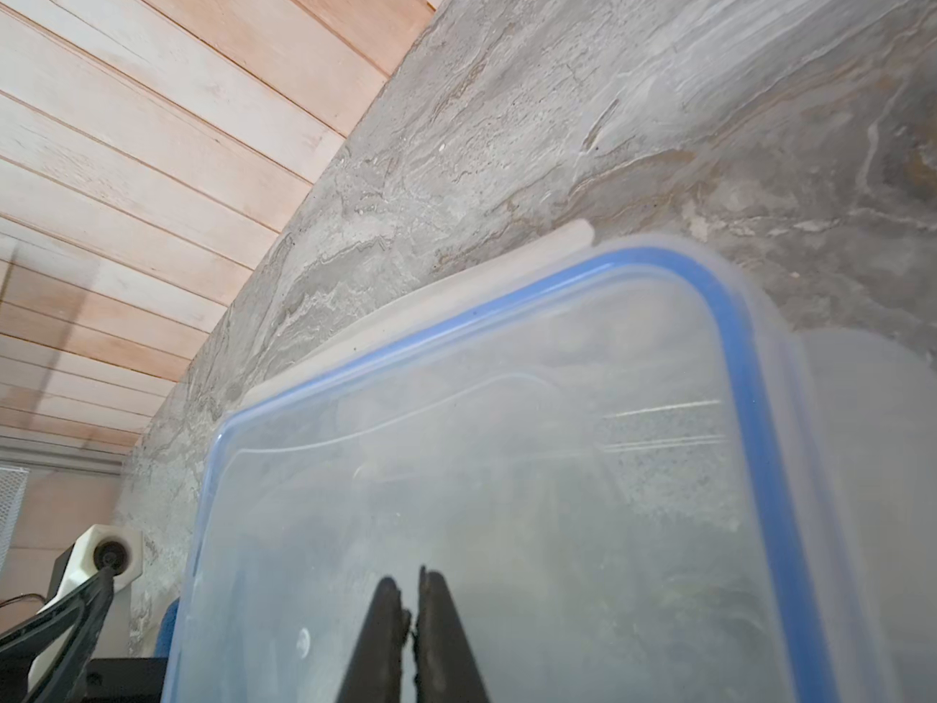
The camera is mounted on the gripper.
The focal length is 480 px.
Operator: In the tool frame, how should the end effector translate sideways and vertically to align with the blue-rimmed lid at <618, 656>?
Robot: The gripper should go 0.065m to the right and 0.070m down.
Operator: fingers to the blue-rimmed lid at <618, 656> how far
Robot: That's about 0.101m.
